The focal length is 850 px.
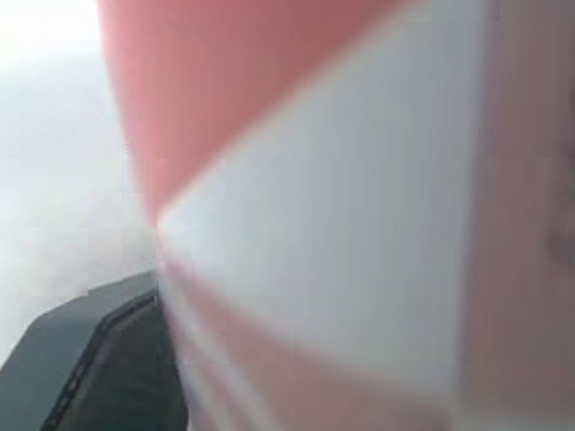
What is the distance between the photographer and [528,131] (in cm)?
5.3

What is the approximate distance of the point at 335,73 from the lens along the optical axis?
57 millimetres

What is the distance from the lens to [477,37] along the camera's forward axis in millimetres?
52

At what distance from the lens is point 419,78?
0.054 metres

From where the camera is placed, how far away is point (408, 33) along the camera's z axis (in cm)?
5.4

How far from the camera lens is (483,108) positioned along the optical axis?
5.3 centimetres

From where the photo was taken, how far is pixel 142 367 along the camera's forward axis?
0.077m
